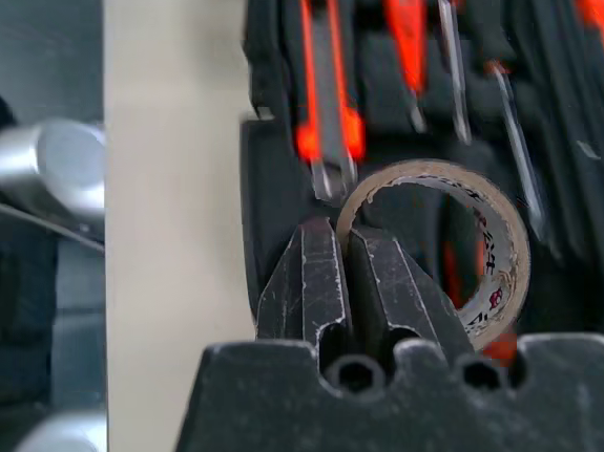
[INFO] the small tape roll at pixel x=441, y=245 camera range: 16 centimetres
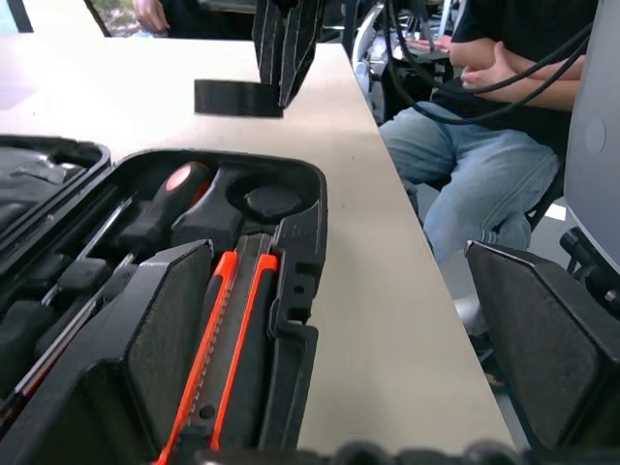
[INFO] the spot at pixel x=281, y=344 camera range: 15 centimetres
